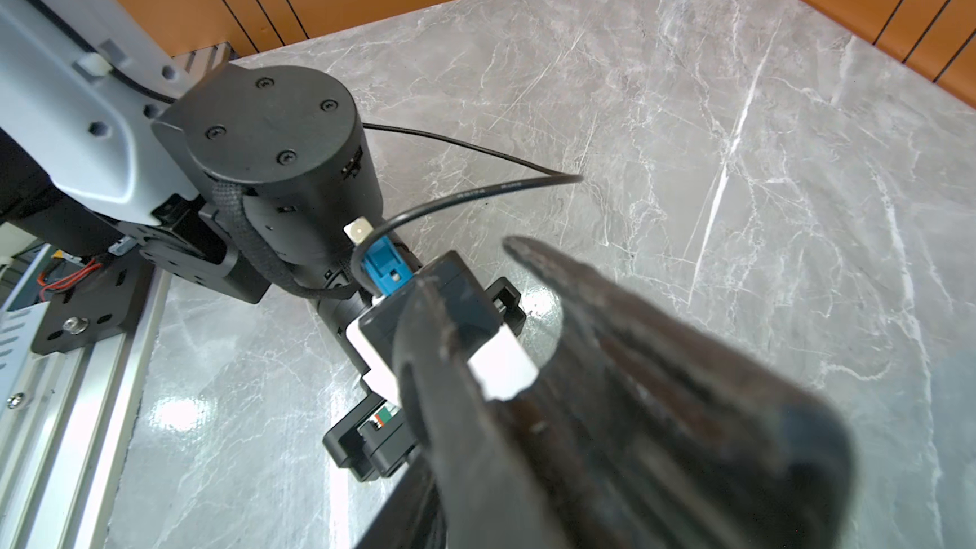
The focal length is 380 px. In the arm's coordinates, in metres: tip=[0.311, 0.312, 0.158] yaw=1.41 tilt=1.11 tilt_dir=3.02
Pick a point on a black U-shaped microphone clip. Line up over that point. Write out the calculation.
Black U-shaped microphone clip: at (644, 426)
Spot straight below the gripper: (549, 496)
Offset right in the image ≈ 0.041 m
Offset up in the image ≈ 0.016 m
Image right, in the arm's axes = (cos(yaw), sin(yaw)) = (cos(1.41), sin(1.41)) = (0.160, 0.987)
Image up, in the arm's axes = (-sin(yaw), cos(yaw)) = (-0.987, 0.160)
Move = offset right · image right + offset up · image up = 0.041 · (0.160, 0.987) + 0.016 · (-0.987, 0.160) = (-0.009, 0.043) m
Goal = tip + move = (0.311, 0.312) + (-0.009, 0.043) = (0.302, 0.355) m
Length of the move = √((-0.009)² + 0.043²) = 0.044 m
Lined up before the move (within 0.02 m)? 0.044 ≥ 0.02, so no
